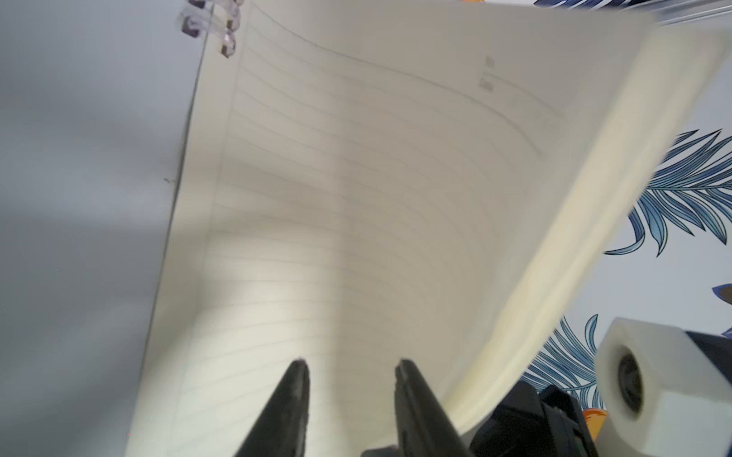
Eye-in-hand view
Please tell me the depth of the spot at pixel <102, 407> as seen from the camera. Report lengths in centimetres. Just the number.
8.4
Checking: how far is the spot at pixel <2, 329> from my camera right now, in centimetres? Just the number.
6.6
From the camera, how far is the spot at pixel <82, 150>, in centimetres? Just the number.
7.3
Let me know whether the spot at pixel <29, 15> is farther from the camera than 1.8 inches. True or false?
True
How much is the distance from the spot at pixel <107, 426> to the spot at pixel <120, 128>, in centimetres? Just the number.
7.7
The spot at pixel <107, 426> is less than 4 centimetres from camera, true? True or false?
False
